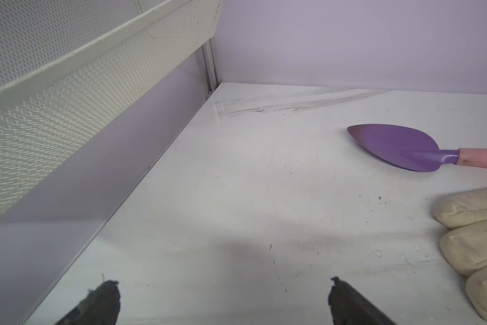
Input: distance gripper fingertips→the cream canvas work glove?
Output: 200 mm
